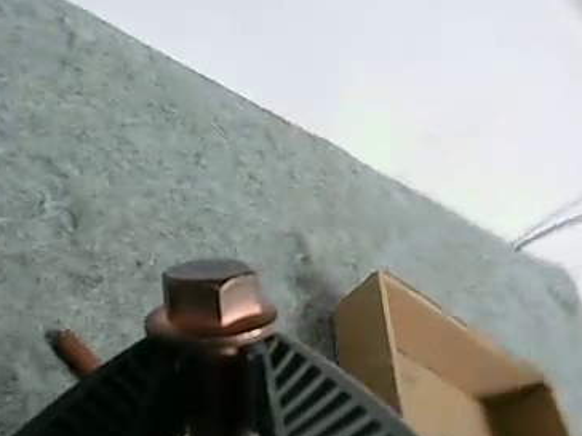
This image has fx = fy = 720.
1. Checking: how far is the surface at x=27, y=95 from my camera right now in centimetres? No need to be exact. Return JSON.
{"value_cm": 36}
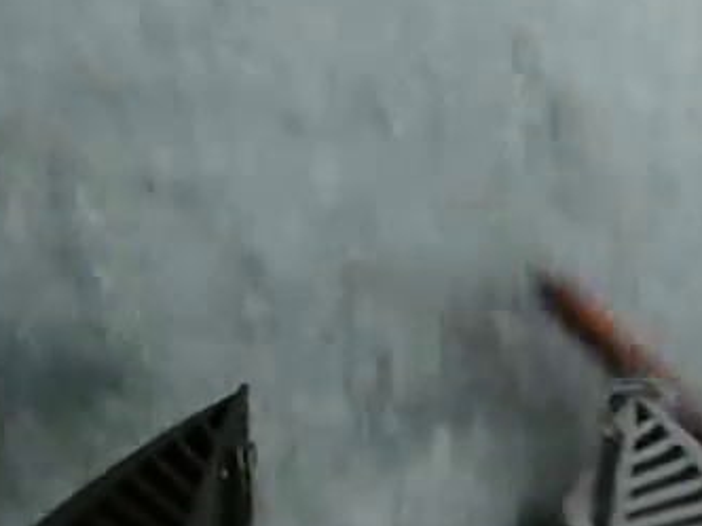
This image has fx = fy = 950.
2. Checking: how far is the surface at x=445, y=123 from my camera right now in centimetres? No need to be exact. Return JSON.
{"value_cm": 29}
